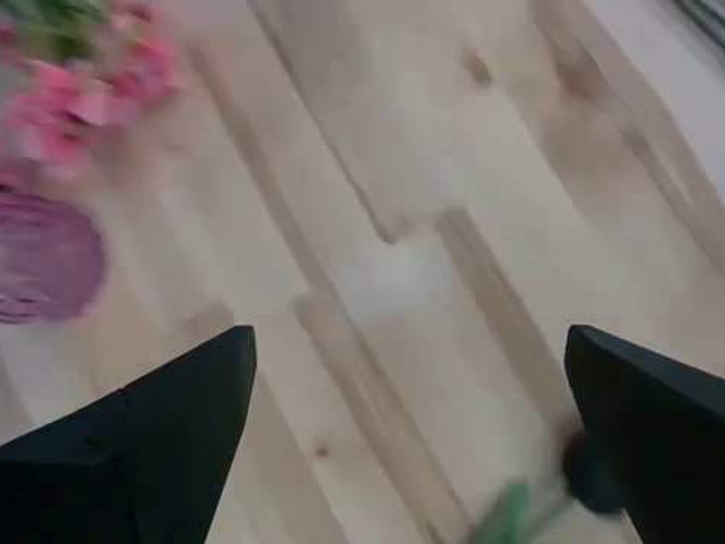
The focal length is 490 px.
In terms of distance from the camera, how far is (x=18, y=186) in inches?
11.14

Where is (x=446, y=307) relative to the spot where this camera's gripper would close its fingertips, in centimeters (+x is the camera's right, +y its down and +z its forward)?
(2.7, 0.0, 12.9)

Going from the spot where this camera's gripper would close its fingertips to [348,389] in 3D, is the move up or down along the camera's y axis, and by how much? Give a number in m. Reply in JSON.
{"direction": "down", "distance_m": 0.041}

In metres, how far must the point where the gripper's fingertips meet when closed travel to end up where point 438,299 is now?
0.132

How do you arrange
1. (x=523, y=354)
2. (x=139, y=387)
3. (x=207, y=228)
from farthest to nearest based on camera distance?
(x=207, y=228), (x=523, y=354), (x=139, y=387)

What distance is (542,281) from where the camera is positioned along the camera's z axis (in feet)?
0.754

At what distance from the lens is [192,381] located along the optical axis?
0.253 ft

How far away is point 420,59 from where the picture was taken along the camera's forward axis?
24.6 cm

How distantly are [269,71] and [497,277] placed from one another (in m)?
0.160

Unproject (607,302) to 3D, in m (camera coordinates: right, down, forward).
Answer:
(0.114, 0.014, 0.224)

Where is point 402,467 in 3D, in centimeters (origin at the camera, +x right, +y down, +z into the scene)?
(2.0, 9.5, 23.8)

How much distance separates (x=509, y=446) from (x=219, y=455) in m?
0.178

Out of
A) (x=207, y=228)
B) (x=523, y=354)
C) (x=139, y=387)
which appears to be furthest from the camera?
(x=207, y=228)

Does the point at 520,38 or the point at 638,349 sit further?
the point at 520,38

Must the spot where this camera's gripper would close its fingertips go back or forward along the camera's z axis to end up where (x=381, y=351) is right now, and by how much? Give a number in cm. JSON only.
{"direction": "forward", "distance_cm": 13.4}

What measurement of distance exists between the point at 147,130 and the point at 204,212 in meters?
0.059

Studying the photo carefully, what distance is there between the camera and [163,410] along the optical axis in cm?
6.8

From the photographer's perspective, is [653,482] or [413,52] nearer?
[653,482]

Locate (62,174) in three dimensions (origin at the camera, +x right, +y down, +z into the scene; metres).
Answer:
(-0.148, -0.048, 0.245)

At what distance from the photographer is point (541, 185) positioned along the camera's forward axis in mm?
232

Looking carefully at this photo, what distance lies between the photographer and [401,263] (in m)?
0.243

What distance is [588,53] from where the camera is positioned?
0.231m

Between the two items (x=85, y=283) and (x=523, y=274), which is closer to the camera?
(x=523, y=274)

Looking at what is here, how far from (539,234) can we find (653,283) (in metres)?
0.055

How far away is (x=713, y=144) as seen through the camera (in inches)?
8.59

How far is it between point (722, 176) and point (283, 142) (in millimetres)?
211

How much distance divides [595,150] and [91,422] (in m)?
0.232
